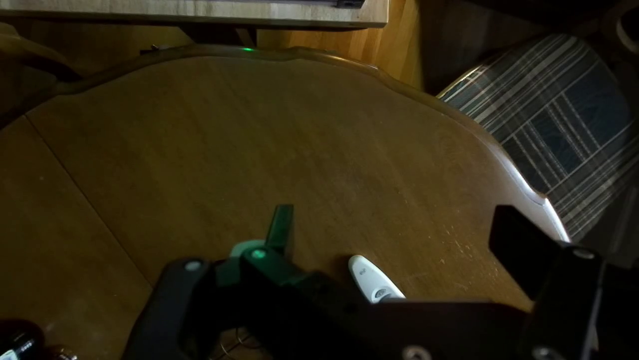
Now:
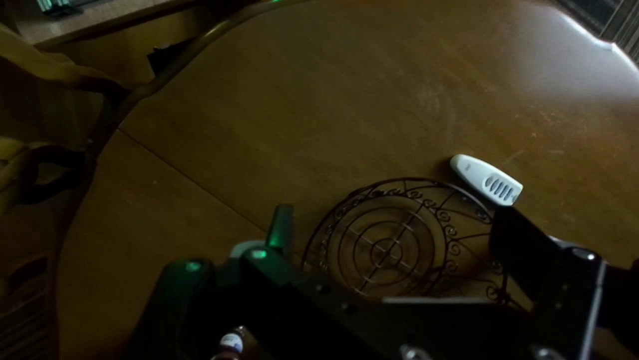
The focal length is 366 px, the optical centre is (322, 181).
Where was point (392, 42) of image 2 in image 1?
[326, 124]
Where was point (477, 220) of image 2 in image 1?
hidden
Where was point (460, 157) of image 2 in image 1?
[359, 258]
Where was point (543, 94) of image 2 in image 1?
[462, 225]
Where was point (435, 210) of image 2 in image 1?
hidden
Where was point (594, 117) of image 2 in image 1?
hidden
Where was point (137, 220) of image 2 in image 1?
[9, 210]
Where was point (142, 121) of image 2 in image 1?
[51, 115]
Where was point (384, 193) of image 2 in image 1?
hidden
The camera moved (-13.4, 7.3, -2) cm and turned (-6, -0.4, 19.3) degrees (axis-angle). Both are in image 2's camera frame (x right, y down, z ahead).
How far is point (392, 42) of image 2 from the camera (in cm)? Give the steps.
Same point in image 1: (326, 124)
Lens distortion: small
With the camera's turn undone = (326, 124) rotated by (6, 0.4, -19.3) degrees = (303, 86)
Disparity in x = 303 − 392 = -89 px
Pixels from centre = 303 − 322 = -19 px
Depth = (focal length × move right − pixels from centre × move ahead) / disparity = (366 × (-13.4) − (-19) × (-2)) / (-89) = (-4904.4 − 38) / (-89) = -4942.4 / (-89) = 55.5 cm
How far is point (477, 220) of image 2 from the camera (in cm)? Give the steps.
Same point in image 1: hidden, so can't triangulate
Depth ≈ 60.6 cm
